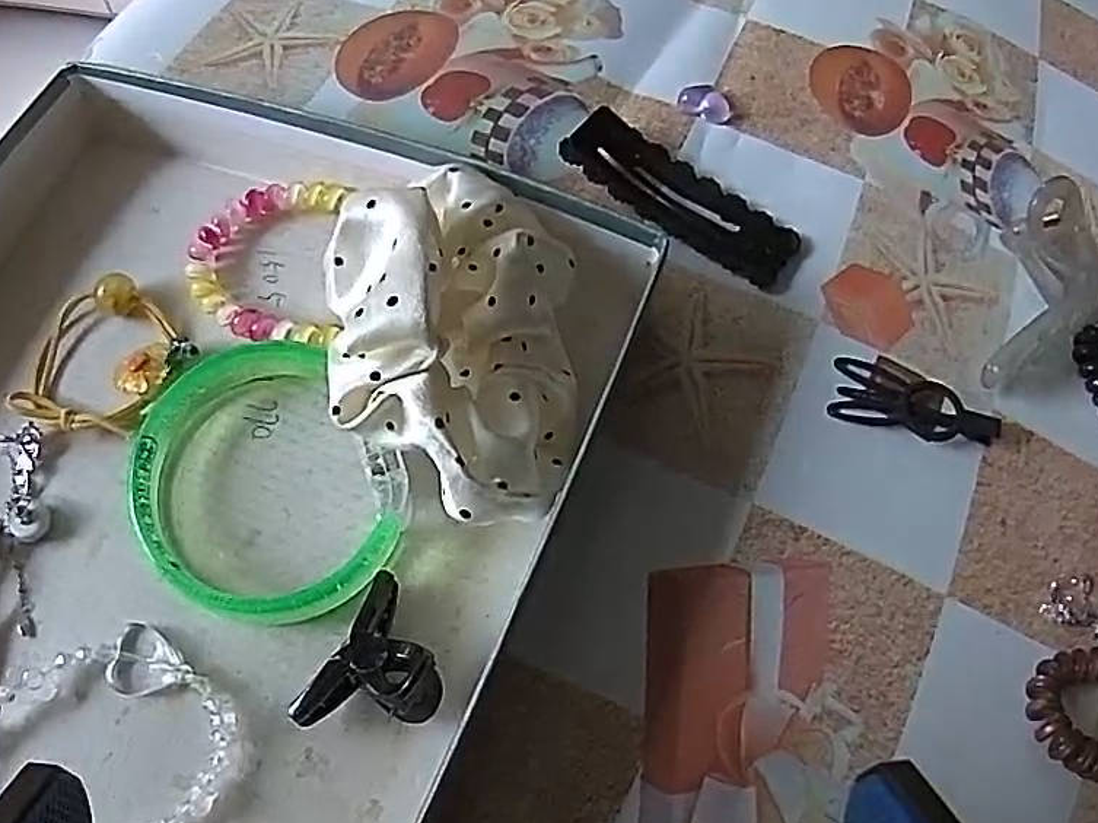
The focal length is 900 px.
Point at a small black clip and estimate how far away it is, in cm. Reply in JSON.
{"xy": [395, 670], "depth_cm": 21.3}
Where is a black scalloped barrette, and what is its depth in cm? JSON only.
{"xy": [653, 183], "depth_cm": 27.1}
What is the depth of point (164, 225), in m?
0.268
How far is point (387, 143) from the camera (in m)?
0.241
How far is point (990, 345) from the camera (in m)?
0.253
